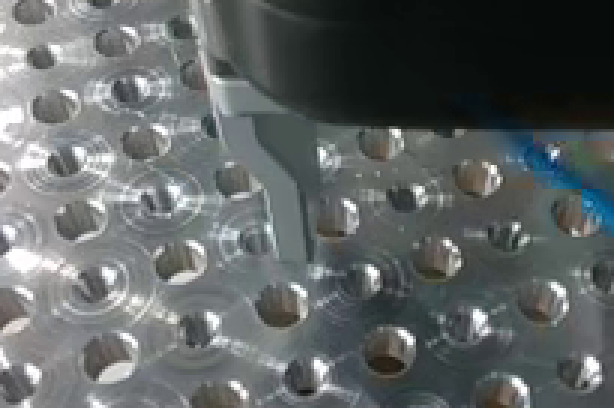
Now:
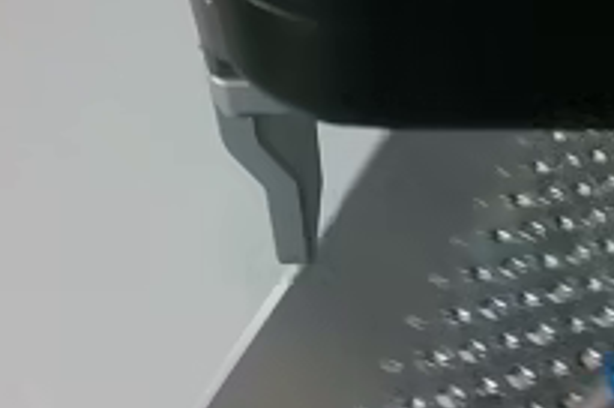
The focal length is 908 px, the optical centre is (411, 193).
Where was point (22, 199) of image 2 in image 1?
out of view
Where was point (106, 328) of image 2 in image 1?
out of view
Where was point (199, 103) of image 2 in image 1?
out of view
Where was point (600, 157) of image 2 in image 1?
out of view
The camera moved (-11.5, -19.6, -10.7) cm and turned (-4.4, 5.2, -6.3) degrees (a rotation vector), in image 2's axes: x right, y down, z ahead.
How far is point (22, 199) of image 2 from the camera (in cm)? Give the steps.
Match in image 1: out of view, so can't triangulate
Depth by eye ≈ 33.7 cm
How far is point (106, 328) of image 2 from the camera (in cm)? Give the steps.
Match in image 1: out of view, so can't triangulate
Depth by eye ≈ 31.7 cm
